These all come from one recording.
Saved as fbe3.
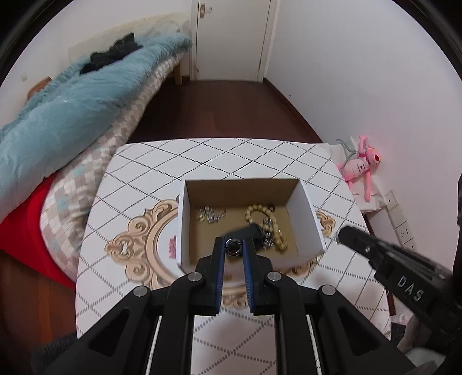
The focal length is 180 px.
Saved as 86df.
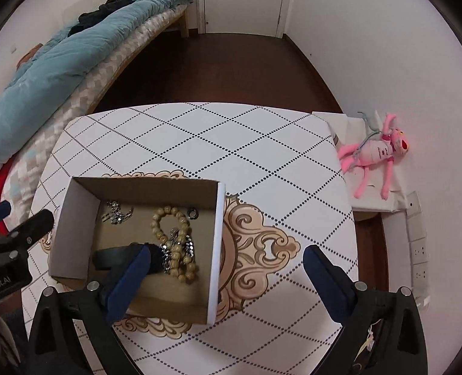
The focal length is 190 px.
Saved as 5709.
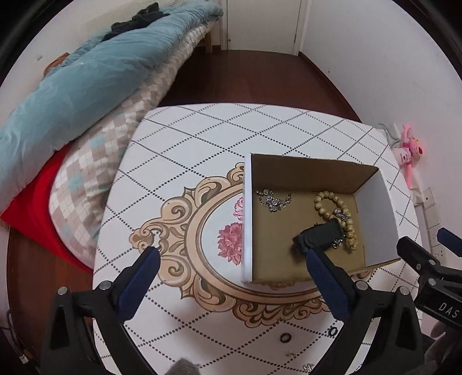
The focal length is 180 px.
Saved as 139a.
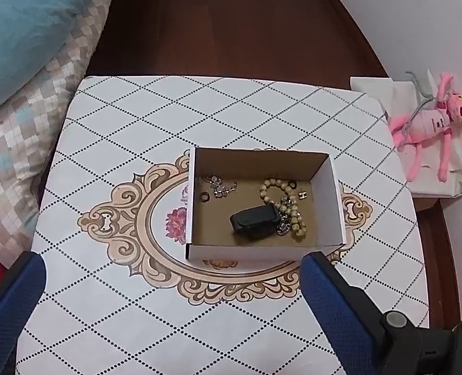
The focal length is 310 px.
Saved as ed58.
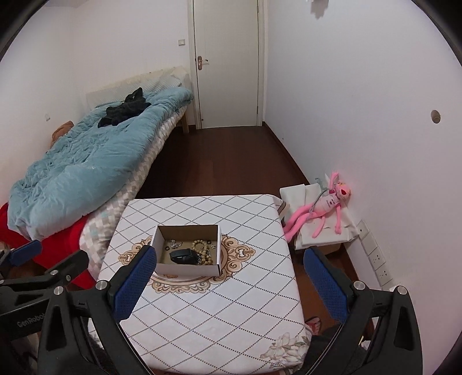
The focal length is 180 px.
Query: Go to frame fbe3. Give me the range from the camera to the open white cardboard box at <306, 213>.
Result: roughly 239mm
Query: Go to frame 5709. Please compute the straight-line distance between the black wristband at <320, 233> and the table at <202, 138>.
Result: roughly 220mm
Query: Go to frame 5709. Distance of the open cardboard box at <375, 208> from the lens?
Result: roughly 173mm
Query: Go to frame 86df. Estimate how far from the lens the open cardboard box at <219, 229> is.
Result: roughly 140mm
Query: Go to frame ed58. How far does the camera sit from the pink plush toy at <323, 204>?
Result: roughly 850mm
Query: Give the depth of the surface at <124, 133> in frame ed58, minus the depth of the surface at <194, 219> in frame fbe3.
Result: 557mm
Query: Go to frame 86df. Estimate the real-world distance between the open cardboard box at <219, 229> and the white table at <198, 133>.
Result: roughly 179mm
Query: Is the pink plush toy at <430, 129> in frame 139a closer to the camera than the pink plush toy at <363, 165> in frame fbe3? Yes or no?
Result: no
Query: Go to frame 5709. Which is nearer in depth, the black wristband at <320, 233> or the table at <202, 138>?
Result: the black wristband
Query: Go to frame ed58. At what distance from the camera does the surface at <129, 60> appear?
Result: roughly 1532mm
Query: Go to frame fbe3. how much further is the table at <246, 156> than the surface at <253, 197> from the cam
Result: roughly 99mm
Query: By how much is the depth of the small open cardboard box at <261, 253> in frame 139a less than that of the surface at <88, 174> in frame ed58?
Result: 190mm
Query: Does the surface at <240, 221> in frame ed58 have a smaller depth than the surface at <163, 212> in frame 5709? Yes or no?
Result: no
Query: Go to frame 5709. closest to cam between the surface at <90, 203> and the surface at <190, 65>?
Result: the surface at <90, 203>
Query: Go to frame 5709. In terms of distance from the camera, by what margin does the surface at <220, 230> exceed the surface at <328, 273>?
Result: roughly 129mm
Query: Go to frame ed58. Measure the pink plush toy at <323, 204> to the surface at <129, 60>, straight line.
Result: roughly 2649mm
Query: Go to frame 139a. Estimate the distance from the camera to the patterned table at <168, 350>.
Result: roughly 316mm
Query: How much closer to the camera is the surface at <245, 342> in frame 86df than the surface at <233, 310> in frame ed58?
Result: 201mm
